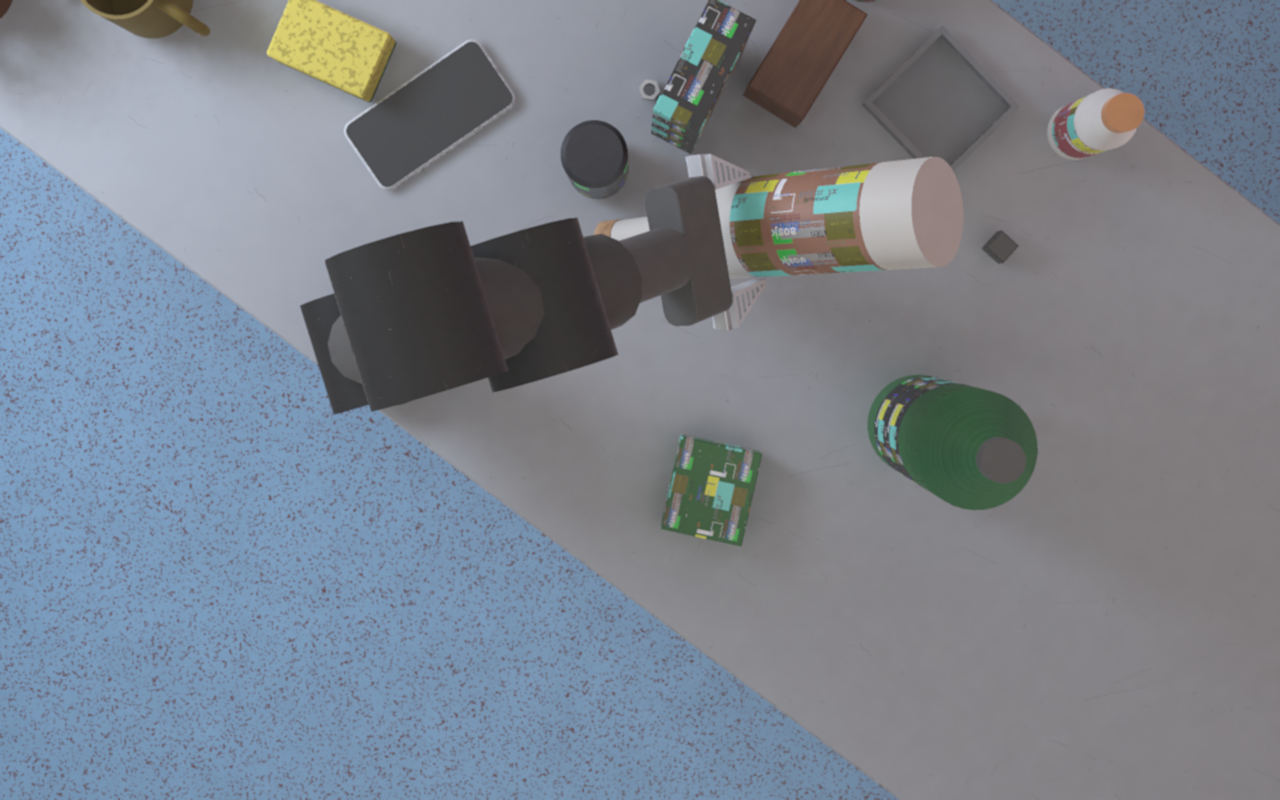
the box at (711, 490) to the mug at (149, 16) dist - 2.0ft
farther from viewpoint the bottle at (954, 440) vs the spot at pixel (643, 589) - the spot at pixel (643, 589)
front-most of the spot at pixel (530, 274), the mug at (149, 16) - the spot at pixel (530, 274)
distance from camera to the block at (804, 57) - 4.1ft
